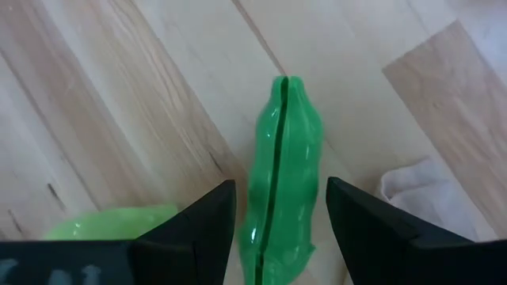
Query: What's the depth to the pod at [279, 174]? A rough figure will do.
Result: 0.10 m
Query: Robot, how far up or down in your own frame do you need to shift to line up with the pod at [279, 174]? A rough figure will do.
Result: up by 0.01 m
